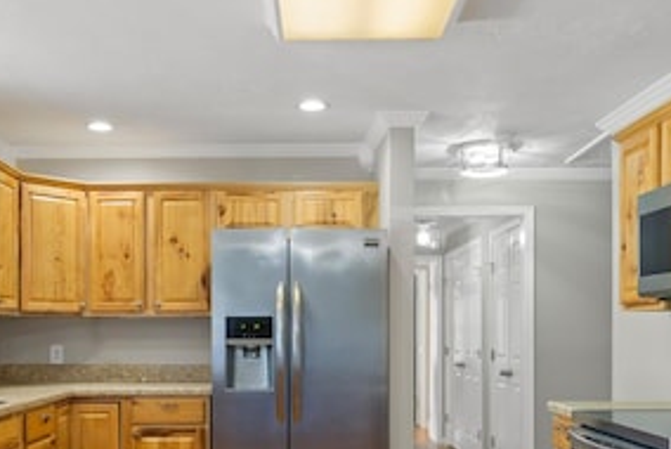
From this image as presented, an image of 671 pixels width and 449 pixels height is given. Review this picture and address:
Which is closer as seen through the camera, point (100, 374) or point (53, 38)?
point (53, 38)

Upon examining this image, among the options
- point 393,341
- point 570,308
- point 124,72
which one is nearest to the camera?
point 124,72

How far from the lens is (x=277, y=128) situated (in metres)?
4.28

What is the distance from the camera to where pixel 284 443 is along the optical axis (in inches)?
145

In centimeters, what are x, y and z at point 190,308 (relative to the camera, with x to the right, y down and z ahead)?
(-87, 50, 428)

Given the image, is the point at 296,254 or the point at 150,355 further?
the point at 150,355

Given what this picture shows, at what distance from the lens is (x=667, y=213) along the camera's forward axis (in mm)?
2979

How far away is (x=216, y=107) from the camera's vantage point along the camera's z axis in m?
3.85

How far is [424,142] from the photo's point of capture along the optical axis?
15.1 feet

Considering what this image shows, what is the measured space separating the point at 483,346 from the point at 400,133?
114 inches

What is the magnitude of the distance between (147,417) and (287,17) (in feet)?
7.47

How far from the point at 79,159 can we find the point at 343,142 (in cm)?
167

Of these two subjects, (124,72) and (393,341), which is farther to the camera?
(393,341)

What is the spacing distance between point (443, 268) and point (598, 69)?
488 centimetres

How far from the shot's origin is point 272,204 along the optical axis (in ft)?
14.5

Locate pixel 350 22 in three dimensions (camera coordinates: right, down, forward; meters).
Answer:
(0.04, -0.71, 2.75)

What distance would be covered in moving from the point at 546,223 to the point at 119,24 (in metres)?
3.46

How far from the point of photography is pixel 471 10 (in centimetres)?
280

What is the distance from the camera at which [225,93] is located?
11.9 feet

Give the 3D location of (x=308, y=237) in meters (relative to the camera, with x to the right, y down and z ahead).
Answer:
(-0.15, 0.08, 3.83)

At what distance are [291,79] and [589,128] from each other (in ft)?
6.19

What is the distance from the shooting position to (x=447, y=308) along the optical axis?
7939 millimetres

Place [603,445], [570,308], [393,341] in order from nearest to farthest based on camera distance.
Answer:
[603,445]
[393,341]
[570,308]
